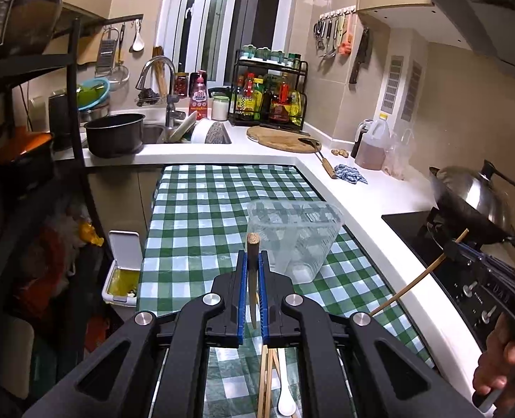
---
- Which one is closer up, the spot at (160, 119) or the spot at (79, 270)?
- the spot at (79, 270)
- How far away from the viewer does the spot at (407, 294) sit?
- 33.7 cm
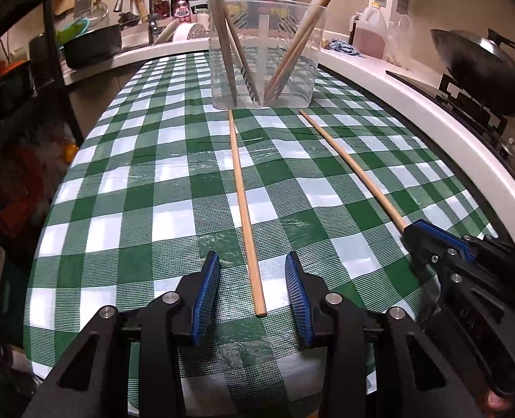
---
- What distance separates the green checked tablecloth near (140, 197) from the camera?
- 15.9 cm
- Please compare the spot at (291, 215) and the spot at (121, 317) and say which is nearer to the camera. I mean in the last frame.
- the spot at (121, 317)
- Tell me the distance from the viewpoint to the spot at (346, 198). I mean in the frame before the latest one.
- 59.6 cm
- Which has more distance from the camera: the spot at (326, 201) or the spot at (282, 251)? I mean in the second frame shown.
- the spot at (326, 201)
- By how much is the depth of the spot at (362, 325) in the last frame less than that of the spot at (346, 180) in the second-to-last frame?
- 63.7 cm
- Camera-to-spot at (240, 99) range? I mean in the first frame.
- 103.3 cm
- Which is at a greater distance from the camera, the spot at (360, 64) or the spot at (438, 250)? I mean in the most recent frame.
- the spot at (360, 64)
